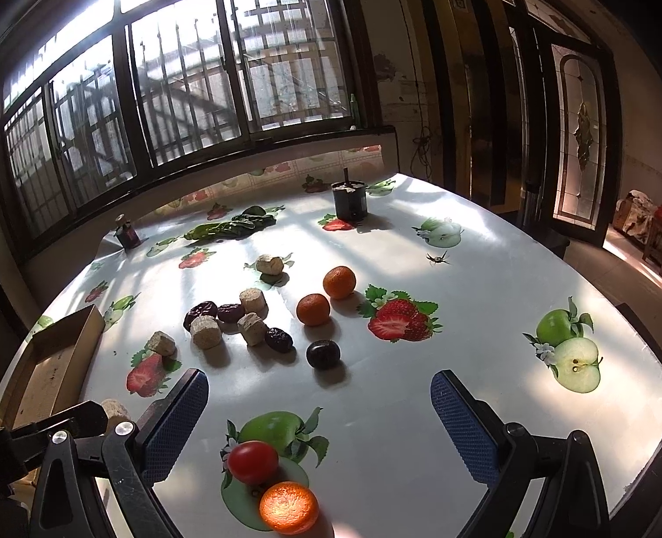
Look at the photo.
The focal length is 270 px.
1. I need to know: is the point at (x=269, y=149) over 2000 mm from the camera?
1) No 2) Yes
1) No
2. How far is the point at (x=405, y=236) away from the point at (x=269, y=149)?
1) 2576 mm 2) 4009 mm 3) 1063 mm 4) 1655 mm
3) 1063 mm
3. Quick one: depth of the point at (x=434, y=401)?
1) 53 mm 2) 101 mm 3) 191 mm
2) 101 mm
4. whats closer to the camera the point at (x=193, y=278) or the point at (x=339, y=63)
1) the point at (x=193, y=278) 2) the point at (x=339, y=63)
1) the point at (x=193, y=278)
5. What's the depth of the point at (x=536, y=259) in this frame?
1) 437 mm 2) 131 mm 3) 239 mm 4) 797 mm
3) 239 mm
